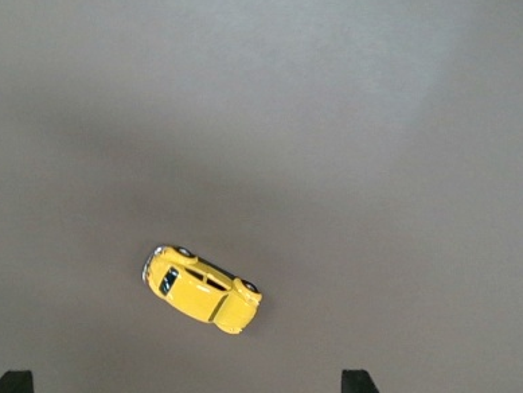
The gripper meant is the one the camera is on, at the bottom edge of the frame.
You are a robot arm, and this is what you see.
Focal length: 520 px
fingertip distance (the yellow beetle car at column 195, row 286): 0.29 m.
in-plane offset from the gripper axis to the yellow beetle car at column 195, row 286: Left by 0.01 m, down by 0.05 m.
